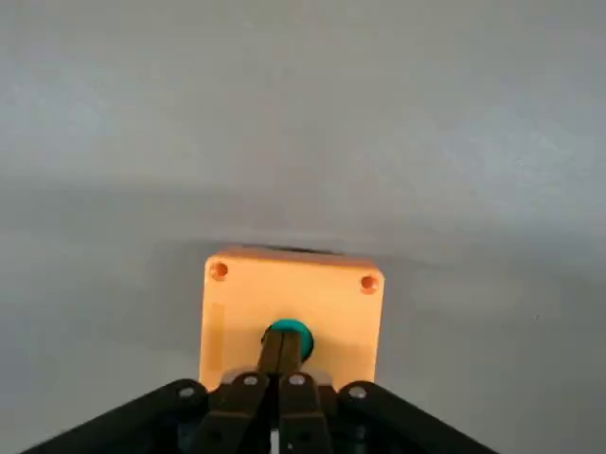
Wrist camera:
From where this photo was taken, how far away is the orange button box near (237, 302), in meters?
0.166
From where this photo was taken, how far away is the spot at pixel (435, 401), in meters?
0.243
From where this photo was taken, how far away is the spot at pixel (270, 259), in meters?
0.168
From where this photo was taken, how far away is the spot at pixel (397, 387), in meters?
0.241
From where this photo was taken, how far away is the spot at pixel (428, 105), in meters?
0.217
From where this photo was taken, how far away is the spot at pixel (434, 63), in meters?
0.214
